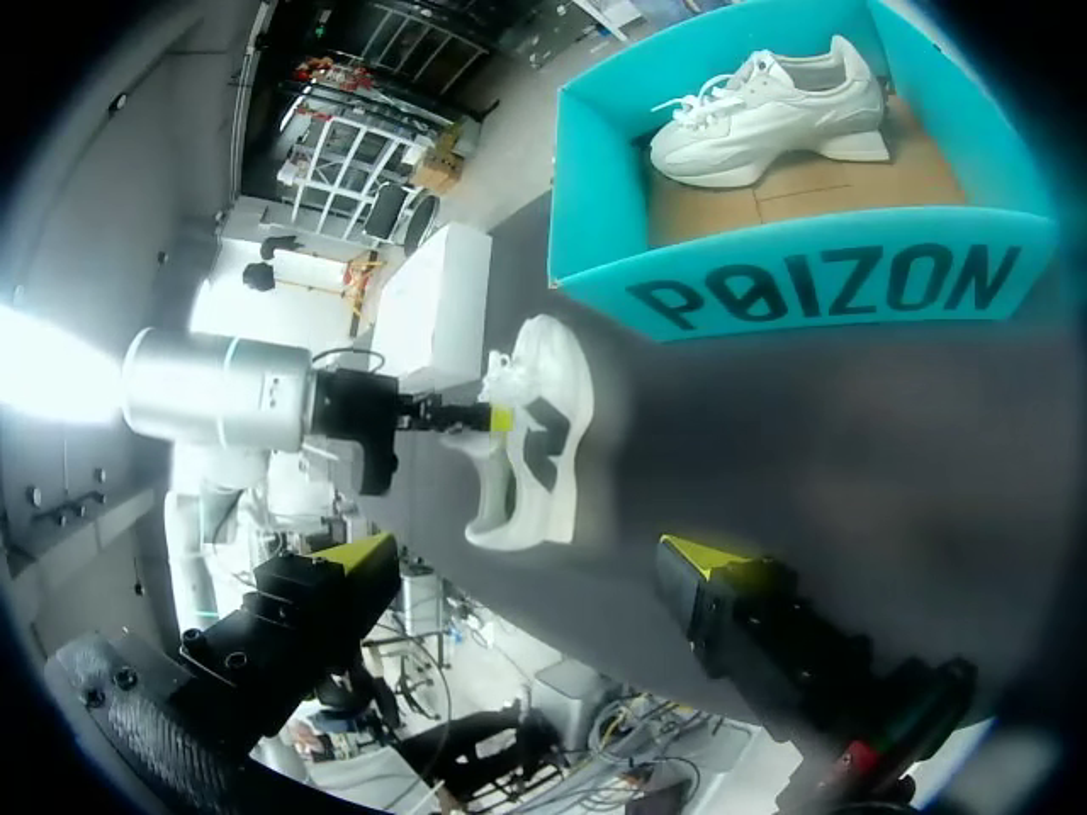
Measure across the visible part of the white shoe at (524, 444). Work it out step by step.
True size: about 27.8 cm
Edges: (507, 549), (545, 316)
Apparent size = sqrt((545 - 507)^2 + (549 - 316)^2) = 236 px
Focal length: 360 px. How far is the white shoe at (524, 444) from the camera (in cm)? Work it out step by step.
Depth = focal length * true size / apparent size = 360 * 27.8 / 236 = 42.4 cm
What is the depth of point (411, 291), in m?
0.707
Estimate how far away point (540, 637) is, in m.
0.441
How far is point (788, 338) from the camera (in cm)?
25.1
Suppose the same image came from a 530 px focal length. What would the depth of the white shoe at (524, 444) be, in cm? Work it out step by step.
Depth = focal length * true size / apparent size = 530 * 27.8 / 236 = 62.4 cm
